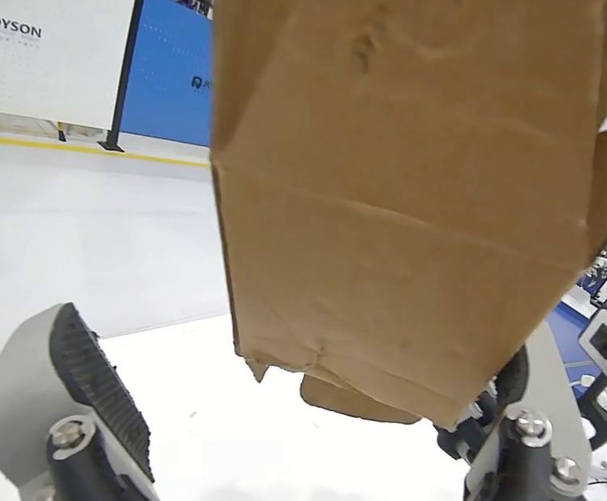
Prompt: Which one is closer to the lens, the point at <142, 78> or the point at <335, 438>, in this image?
Response: point at <335, 438>

Prompt: Which one is closer to the lens, the point at <99, 129> or the point at <268, 486>, in this image?
Response: point at <268, 486>

Prompt: Which one is closer to the lens, the point at <416, 473> or the point at <2, 171>, in this image?
Response: point at <416, 473>

Prompt: Depth to the point at <209, 250>, please. [metres] Digits only.
Response: 2.21

Prompt: Length of the straight line joining the point at <99, 129> and the point at <142, 78> in metres? Digits only.
Response: 0.47

Prompt: What's the 3D distance the point at <268, 486> to the point at <335, 438> in metres? Digits only.
Response: 0.12

